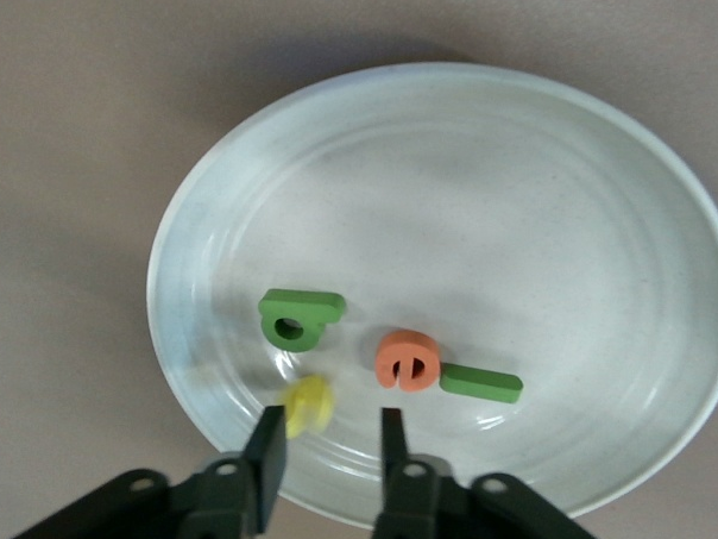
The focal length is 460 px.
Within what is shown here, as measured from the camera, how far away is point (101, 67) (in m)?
0.15

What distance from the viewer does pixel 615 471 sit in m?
0.18

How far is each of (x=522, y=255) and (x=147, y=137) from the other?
137 mm

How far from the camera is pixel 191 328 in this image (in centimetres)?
17.9

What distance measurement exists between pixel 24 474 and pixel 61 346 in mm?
118

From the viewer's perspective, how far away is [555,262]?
0.16 metres

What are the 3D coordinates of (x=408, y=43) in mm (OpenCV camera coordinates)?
(15, -67, 135)

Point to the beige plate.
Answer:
[459,133]

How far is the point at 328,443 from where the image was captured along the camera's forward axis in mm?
213

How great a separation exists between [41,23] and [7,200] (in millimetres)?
73

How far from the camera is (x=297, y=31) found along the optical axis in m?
0.14

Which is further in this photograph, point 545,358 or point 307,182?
point 545,358

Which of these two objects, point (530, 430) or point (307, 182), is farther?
point (530, 430)

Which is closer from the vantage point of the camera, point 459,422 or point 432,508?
point 432,508

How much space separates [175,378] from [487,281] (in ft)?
0.41

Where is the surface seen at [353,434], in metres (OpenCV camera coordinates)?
(-0.002, 0.076, 0.212)

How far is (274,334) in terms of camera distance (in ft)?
0.60

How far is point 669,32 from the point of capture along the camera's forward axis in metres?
0.12
